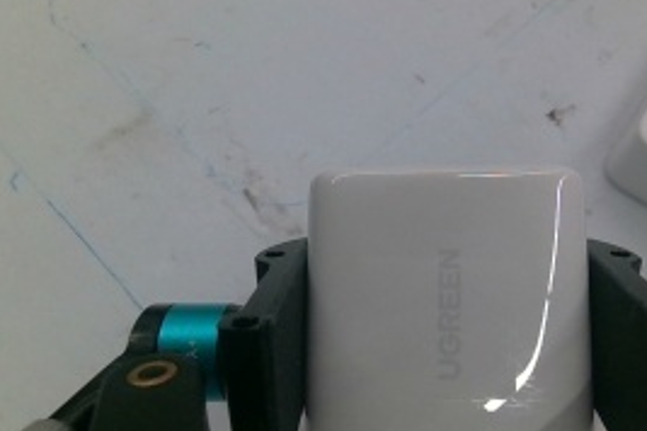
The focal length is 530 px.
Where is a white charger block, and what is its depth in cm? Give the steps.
Pixel: (449, 340)
Edge pixels: (311, 322), (587, 322)
Span in pixels = 587 - 311 = 276 px
Actual span ≈ 4.9 cm
Distance = focal length * actual span / span in pixels = 530 * 4.9 / 276 = 9.4 cm
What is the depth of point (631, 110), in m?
0.22
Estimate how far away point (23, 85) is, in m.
0.22
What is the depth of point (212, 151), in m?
0.21
